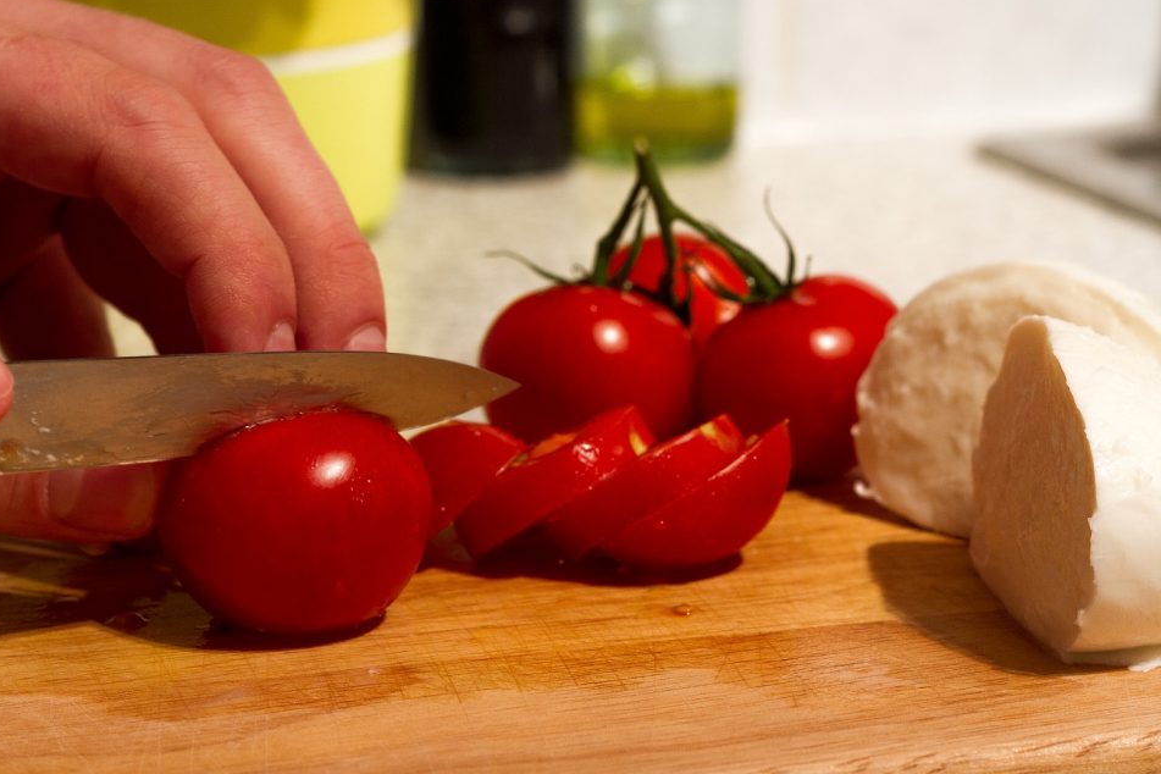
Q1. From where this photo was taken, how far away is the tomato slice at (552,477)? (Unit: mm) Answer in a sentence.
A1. I'd estimate 402 mm.

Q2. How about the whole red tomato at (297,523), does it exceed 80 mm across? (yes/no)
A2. No.

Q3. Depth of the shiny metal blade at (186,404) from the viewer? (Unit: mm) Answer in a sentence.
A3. It's about 386 mm away.

